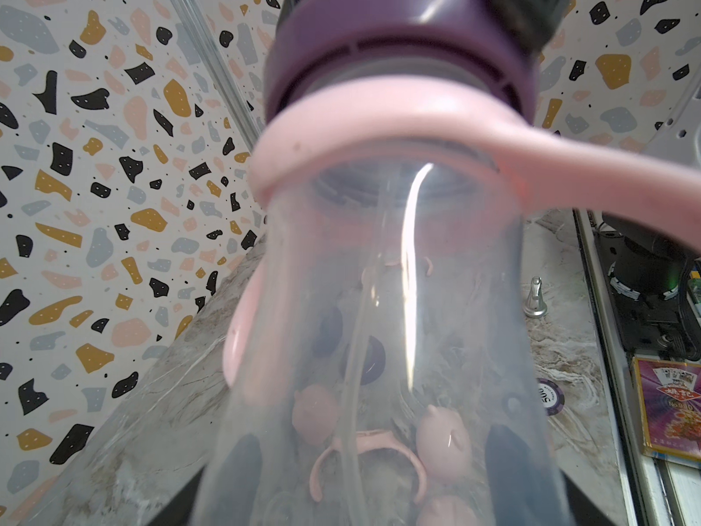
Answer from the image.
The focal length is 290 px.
Find the distance between pixel <195, 72> and the camera. (Unit: cm)

67.4 centimetres

I want the one farther from the camera, pixel <100, 242> or pixel <194, 37>.

Pixel <194, 37>

Distance from camera: which is greater, pixel <106, 119> or pixel <498, 336>?

Pixel <106, 119>

Along the viewing direction, how far away is pixel <224, 226>, in cm?

75.4 centimetres

From the camera, how far is pixel <615, 97>, in cm?

51.8 centimetres

Estimate the distance that separates pixel <100, 242> and pixel <106, 119>. (Unit: cm)

19.7 centimetres

